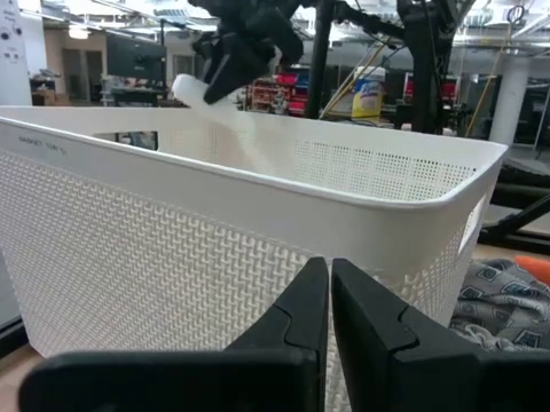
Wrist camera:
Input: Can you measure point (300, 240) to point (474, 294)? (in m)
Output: 0.401
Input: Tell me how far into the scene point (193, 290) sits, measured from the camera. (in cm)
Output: 16.8
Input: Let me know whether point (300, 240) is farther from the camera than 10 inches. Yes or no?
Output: no
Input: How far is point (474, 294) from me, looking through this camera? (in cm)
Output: 43.9
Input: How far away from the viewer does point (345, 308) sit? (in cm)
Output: 8.4
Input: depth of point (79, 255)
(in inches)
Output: 8.5
